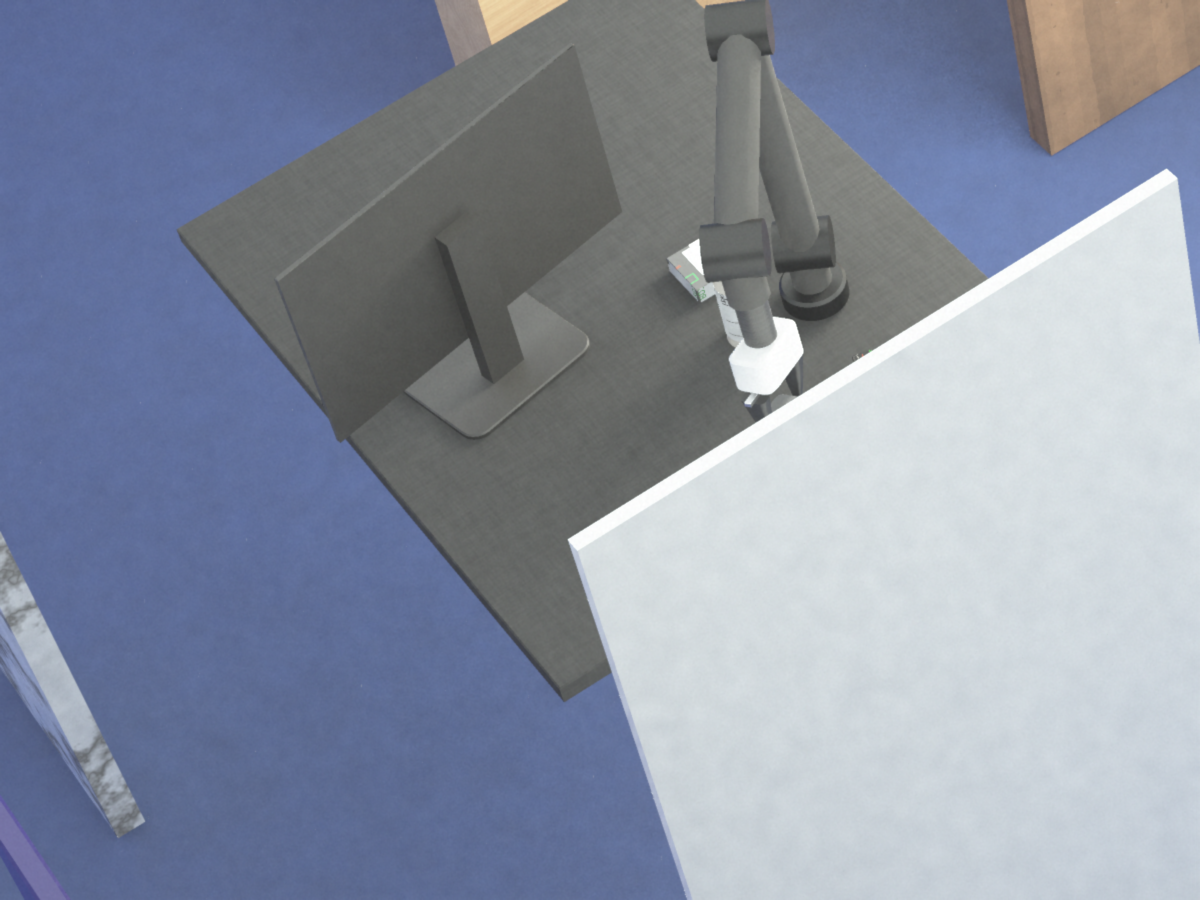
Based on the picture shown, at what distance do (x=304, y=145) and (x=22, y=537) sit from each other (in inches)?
35.70

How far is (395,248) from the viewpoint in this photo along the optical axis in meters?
5.063

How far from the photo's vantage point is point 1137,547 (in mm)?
4933

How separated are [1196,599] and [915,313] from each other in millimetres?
527

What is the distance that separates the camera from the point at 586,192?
526.9cm

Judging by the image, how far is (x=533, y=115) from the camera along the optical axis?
5.121 meters

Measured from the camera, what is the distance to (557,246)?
5.282 m

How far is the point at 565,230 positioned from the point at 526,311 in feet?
0.470

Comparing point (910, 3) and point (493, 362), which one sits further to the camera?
point (910, 3)

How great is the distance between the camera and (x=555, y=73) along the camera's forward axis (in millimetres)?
5110

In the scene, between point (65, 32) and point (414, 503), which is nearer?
point (414, 503)

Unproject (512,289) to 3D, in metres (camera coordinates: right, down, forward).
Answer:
(-0.115, -0.210, 5.261)

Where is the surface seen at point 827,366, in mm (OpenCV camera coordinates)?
(295, -108, 5203)

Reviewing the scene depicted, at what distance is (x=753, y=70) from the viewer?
4760mm

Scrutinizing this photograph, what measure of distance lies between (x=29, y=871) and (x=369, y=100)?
2.794 meters

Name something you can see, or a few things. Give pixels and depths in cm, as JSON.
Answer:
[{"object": "monitor", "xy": [459, 266], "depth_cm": 512.3}]

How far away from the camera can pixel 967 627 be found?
15.882 feet

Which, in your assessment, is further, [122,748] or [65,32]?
[65,32]
